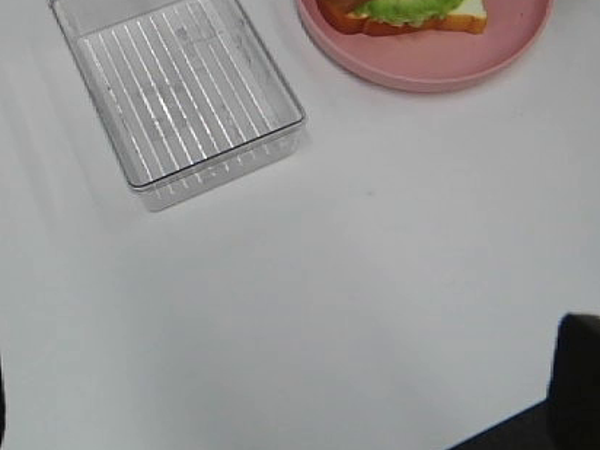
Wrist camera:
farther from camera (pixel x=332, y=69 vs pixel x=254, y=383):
pixel x=332, y=69
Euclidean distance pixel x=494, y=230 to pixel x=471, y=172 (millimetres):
48
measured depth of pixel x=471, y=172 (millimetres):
537
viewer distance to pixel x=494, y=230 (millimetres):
518
